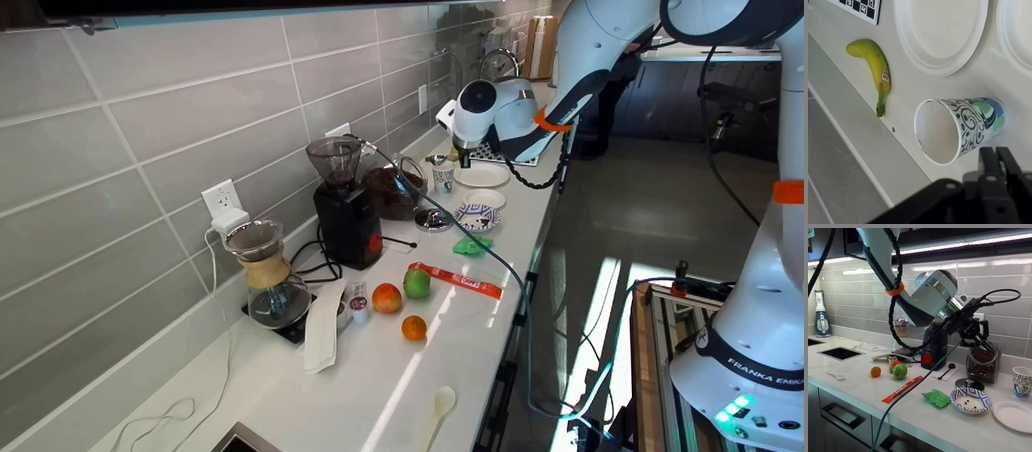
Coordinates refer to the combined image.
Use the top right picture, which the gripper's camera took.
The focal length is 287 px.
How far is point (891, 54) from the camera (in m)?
0.590
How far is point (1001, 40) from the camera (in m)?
0.375
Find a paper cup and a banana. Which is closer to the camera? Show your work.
Paper cup: at (976, 122), depth ≈ 35.7 cm
Banana: at (873, 67), depth ≈ 59.9 cm
Compare the depths: 35.7 < 59.9
Answer: paper cup
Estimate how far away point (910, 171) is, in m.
0.594
